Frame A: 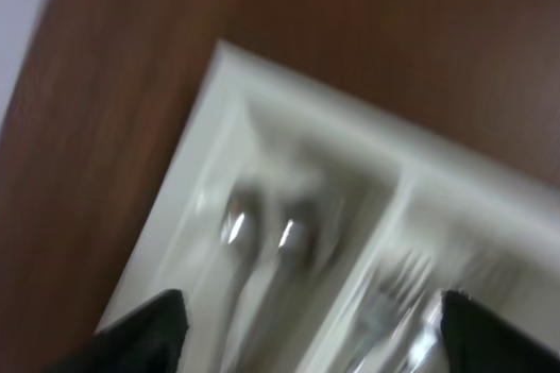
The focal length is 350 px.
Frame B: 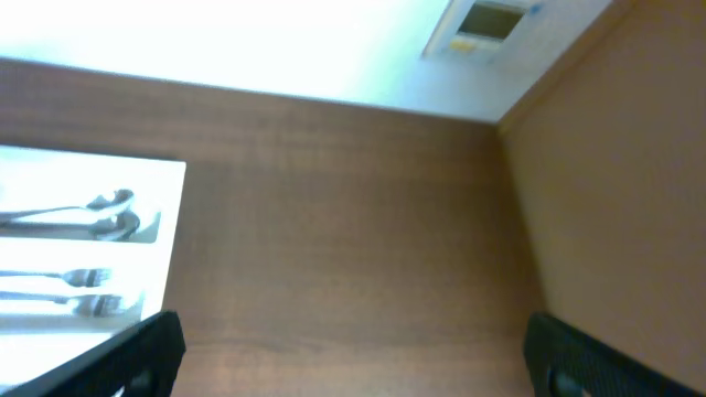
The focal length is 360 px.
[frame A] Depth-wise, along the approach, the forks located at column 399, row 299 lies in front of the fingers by 3.8 inches.
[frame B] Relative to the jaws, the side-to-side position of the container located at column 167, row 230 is 9.1 inches to the left.
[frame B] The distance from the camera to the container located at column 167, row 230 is 17.6 inches.
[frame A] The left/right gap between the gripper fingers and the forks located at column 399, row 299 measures 2.2 inches to the right.
